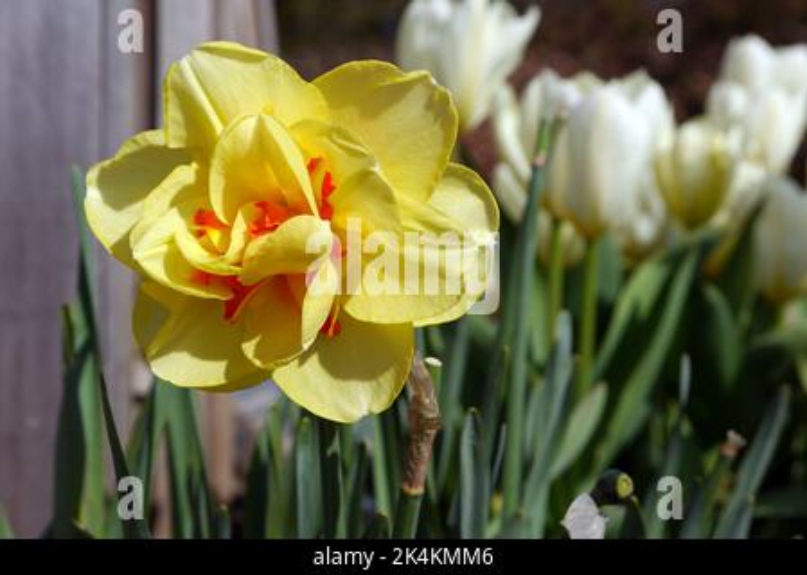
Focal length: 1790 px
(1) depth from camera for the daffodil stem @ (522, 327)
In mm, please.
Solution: 543 mm.
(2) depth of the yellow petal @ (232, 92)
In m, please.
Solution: 0.379 m.
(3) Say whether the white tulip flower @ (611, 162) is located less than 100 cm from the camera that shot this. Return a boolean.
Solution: True
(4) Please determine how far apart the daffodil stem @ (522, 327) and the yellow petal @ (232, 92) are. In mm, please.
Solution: 187 mm.
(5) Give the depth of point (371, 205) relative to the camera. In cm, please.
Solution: 36.3 cm.
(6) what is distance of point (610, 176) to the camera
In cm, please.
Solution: 65.8 cm.
